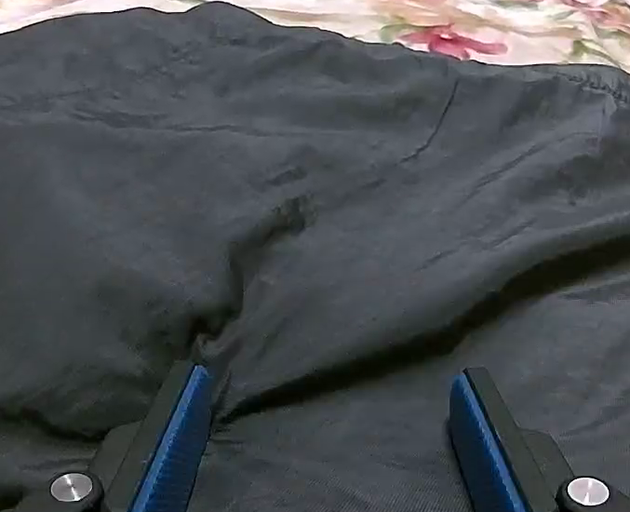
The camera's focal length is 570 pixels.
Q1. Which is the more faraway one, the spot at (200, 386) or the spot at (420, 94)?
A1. The spot at (420, 94).

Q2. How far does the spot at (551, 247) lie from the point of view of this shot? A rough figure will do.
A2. 16 centimeters or so.

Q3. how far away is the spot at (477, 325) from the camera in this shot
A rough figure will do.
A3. Estimated at 15 centimeters.

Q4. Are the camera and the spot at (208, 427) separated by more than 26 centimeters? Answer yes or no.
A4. no

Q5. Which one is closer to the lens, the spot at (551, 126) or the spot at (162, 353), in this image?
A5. I'd say the spot at (162, 353).

